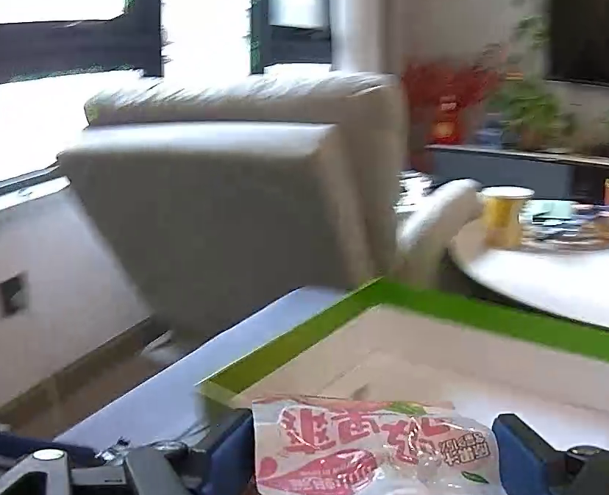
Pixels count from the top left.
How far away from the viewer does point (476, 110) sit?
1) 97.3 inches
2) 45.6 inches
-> 1
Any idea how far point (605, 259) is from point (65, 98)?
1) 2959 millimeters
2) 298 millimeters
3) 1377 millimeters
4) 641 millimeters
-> 3
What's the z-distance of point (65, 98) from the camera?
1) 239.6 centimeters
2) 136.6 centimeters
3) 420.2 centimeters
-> 2
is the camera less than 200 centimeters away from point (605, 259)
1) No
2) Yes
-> 2
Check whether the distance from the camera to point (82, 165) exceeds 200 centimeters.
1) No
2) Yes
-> 1
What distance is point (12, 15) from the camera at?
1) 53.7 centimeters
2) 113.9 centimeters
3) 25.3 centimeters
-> 2
